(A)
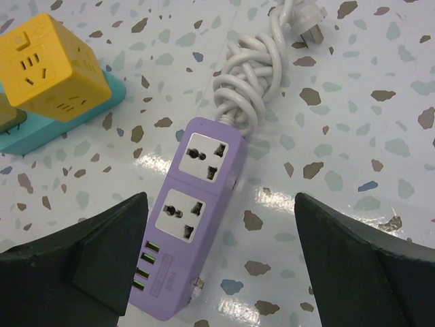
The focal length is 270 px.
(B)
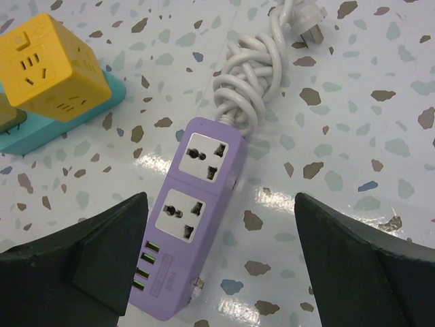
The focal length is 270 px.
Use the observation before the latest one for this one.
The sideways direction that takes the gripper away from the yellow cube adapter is right.
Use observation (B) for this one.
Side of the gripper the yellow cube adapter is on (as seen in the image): left
